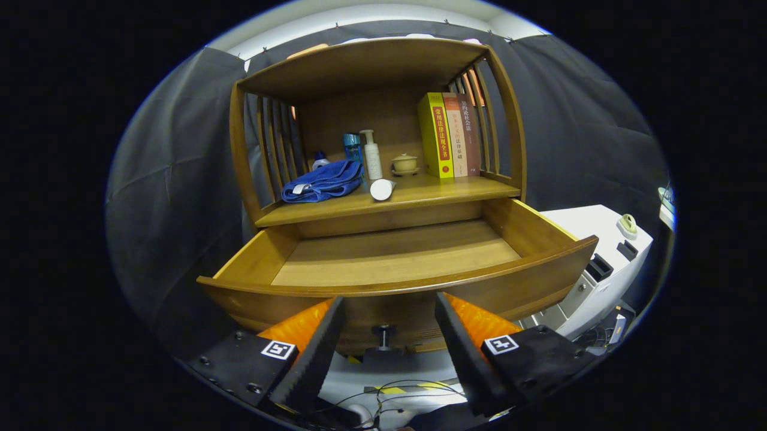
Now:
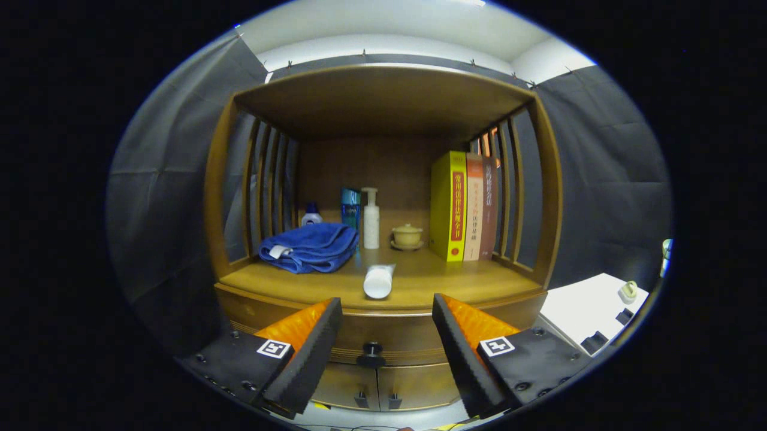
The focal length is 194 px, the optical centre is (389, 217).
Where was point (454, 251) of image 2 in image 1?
[445, 169]
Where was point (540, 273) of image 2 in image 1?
[516, 179]
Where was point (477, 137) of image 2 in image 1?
[453, 81]
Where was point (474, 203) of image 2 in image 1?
[454, 130]
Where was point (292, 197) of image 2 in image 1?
[301, 149]
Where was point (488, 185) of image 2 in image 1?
[465, 115]
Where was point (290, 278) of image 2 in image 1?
[312, 206]
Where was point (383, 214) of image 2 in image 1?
[381, 149]
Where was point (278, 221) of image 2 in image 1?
[293, 171]
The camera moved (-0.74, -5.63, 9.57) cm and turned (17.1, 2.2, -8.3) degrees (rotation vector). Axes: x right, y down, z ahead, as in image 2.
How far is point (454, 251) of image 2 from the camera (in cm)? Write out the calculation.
In image 1: (445, 169)
Lens distortion: too large to triangulate
Depth ≈ 38.2 cm
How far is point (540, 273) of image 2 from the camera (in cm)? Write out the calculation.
In image 1: (516, 179)
Lens distortion: too large to triangulate
Depth ≈ 22.0 cm
